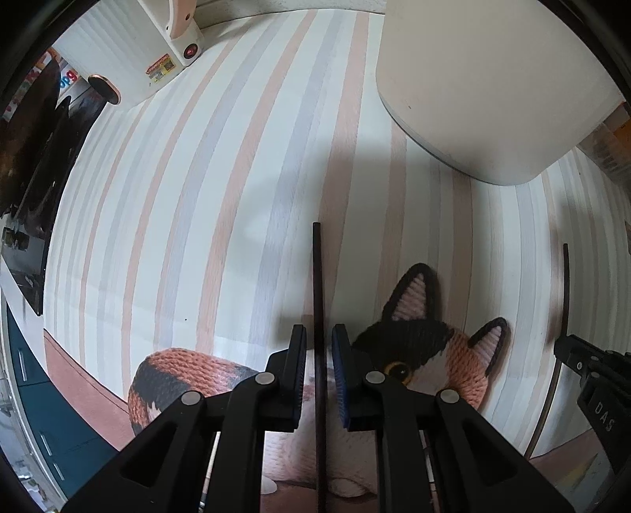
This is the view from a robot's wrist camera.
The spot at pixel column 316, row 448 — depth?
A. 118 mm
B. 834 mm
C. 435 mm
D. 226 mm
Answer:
A. 118 mm
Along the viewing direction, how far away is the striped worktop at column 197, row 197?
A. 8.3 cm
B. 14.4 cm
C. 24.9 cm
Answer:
B. 14.4 cm
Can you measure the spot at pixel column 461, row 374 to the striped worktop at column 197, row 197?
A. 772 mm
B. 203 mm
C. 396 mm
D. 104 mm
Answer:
B. 203 mm
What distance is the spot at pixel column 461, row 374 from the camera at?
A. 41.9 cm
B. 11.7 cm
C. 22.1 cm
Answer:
B. 11.7 cm
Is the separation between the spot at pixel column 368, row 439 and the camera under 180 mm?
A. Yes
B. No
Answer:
A. Yes
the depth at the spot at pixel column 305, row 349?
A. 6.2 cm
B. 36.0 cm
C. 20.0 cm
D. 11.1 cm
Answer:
D. 11.1 cm
